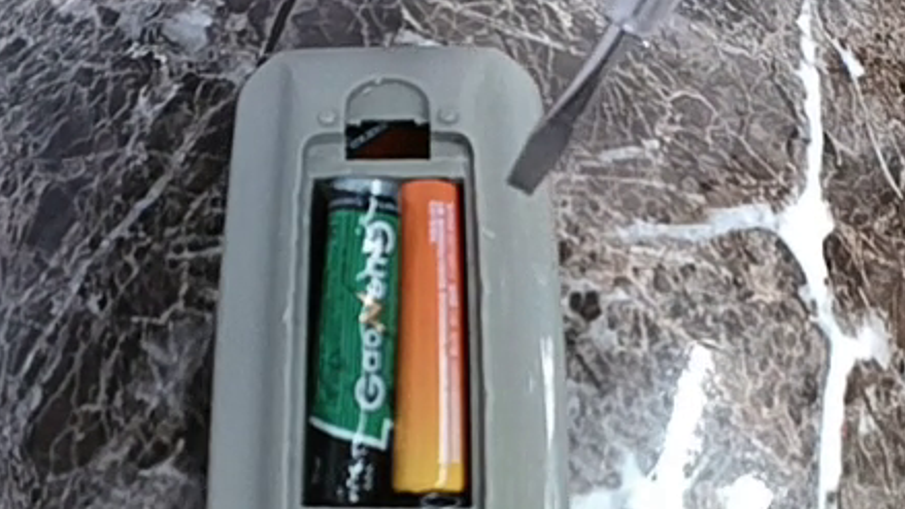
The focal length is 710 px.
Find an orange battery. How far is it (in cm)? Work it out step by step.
Pixel: (429, 374)
Endpoints: (429, 180), (429, 493)
Apparent size = 493 − 180 = 313 px
Actual size ≈ 4.2 cm
Depth = focal length × actual size ÷ apparent size = 710 × 4.2 ÷ 313 = 9.5 cm
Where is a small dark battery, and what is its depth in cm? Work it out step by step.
Pixel: (351, 417)
Endpoints: (347, 505), (362, 178)
Apparent size = √((362 − 347)² + (505 − 178)²) = 327 px
Actual size ≈ 4.4 cm
Depth = focal length × actual size ÷ apparent size = 710 × 4.4 ÷ 327 = 9.6 cm
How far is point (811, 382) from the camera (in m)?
0.115
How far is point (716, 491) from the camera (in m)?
0.109
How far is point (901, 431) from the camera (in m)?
0.113
